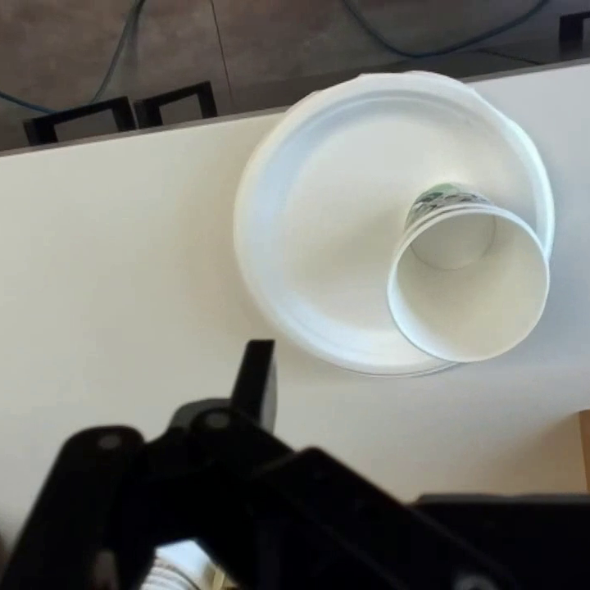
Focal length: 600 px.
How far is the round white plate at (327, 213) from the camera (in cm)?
43.1
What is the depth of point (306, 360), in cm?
49.4
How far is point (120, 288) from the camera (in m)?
0.488
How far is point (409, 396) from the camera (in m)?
0.497
